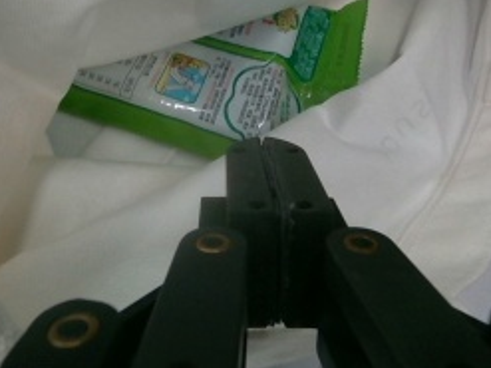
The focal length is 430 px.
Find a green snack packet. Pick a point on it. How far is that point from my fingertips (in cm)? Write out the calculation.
Where the fingertips would meet: at (257, 176), depth ≈ 11.4 cm
Green snack packet: at (227, 88), depth ≈ 20.3 cm
Ahead = object depth − fingertip depth = 20.3 − 11.4 = 8.9 cm
Right of the fingertips ≈ -0.7 cm
Down from the fingertips ≈ -3.5 cm
Straight-line distance = √(ahead² + right² + down²) = √(8.9² + (-0.7)² + (-3.5)²) = 9.6 cm
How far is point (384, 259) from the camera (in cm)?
6.7
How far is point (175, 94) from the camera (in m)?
0.197
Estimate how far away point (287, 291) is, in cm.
8.1
